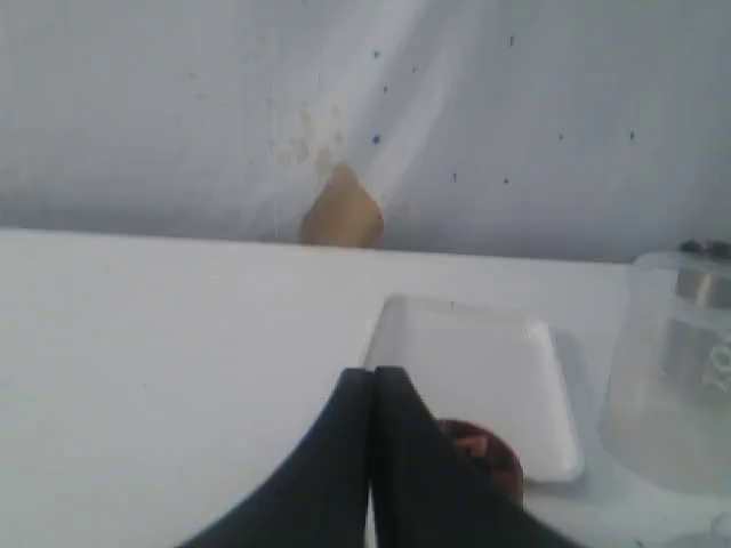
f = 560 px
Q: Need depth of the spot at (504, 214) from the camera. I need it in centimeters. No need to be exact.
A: ~79 centimeters.
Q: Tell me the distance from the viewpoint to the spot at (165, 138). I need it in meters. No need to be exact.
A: ~0.75 meters.
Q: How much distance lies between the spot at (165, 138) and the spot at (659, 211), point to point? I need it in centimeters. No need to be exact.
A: ~68 centimeters.
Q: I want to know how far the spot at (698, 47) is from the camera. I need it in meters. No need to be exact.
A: ~0.70 meters.
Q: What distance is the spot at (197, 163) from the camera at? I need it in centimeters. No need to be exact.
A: ~76 centimeters.
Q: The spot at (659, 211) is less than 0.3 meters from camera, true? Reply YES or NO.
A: NO.
